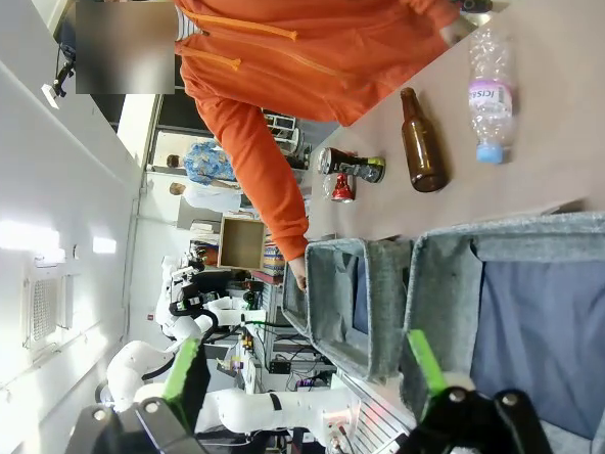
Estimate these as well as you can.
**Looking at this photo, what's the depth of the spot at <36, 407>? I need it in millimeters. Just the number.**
2168

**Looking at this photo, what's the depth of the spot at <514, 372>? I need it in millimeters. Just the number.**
330

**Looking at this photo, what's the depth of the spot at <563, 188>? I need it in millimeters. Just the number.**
310

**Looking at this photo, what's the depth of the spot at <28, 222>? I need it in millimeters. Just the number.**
2255

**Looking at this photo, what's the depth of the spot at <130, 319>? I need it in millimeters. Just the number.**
5442

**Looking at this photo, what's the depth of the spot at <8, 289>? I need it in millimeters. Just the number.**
1978

